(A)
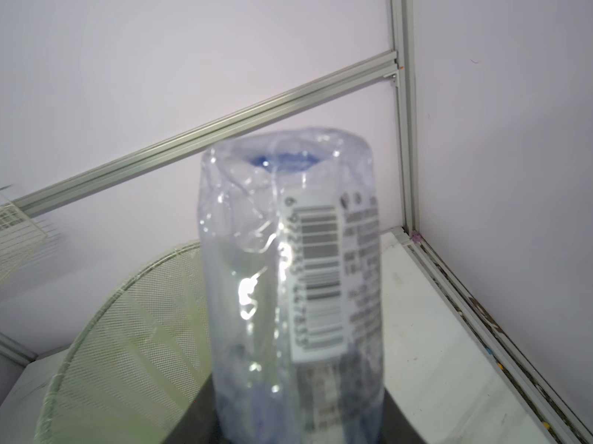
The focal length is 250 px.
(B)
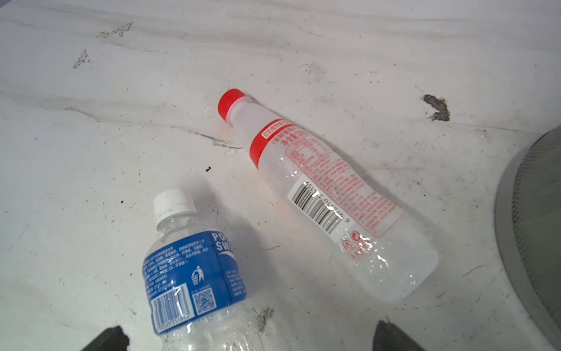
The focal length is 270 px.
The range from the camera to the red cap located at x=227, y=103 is 24.2 cm.
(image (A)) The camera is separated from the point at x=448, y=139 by 44.6 cm.
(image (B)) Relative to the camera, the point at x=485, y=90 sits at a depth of 29.6 cm.
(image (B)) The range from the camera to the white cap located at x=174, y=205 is 18.3 cm.
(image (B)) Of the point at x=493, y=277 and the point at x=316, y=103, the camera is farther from the point at x=316, y=103.
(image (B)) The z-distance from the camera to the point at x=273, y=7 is 33.7 cm.
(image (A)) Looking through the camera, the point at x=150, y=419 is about 34.9 cm away.
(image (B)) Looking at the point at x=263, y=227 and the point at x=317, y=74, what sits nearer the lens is the point at x=263, y=227.
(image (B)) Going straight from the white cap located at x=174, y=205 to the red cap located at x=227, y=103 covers 10.5 cm.
